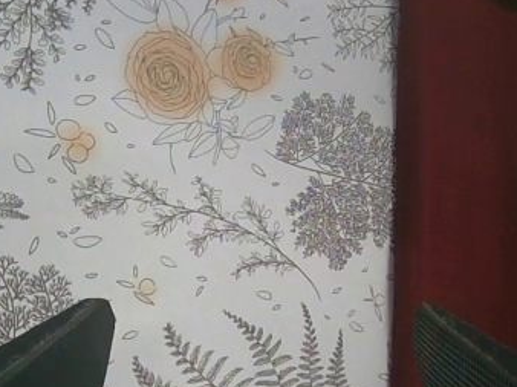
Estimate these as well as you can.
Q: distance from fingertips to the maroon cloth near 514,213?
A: 27.8 cm
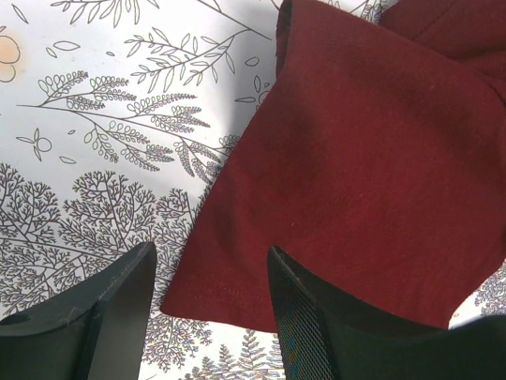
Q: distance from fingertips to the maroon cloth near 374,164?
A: 9.3 cm
